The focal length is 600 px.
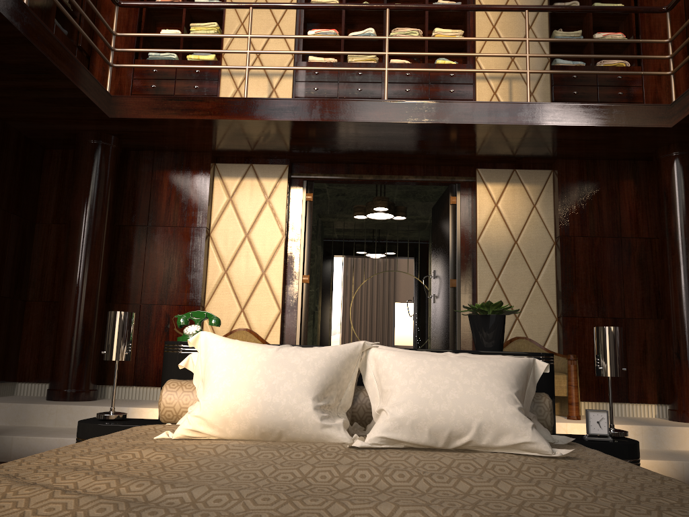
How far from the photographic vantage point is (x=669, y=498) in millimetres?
1055

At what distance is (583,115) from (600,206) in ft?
2.82

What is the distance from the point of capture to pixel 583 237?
4.51 metres

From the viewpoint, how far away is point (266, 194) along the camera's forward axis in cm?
474

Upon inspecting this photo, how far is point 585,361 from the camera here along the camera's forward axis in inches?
171

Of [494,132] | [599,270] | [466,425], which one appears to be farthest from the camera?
[599,270]

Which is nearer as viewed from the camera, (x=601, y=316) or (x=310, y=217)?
(x=601, y=316)

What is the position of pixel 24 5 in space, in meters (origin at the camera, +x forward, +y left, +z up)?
(3.07, 1.65, 1.30)

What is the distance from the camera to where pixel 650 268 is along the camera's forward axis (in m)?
4.45

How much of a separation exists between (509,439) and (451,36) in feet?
14.2

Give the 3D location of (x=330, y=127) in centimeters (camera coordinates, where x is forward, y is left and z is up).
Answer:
(415, 10, 91)

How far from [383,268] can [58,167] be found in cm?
336

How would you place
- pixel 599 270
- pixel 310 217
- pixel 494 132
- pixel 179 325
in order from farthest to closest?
pixel 310 217 > pixel 599 270 > pixel 494 132 > pixel 179 325

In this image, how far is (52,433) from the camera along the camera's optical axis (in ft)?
11.4

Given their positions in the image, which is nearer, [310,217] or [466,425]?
[466,425]

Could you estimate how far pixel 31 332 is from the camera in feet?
14.8

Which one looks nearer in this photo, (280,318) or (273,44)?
(280,318)

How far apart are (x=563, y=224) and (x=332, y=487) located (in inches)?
154

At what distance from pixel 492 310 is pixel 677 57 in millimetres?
3772

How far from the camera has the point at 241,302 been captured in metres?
4.60

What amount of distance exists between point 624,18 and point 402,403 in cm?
493

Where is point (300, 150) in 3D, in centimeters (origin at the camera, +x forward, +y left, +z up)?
(462, 34, 84)

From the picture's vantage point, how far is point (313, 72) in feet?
16.3
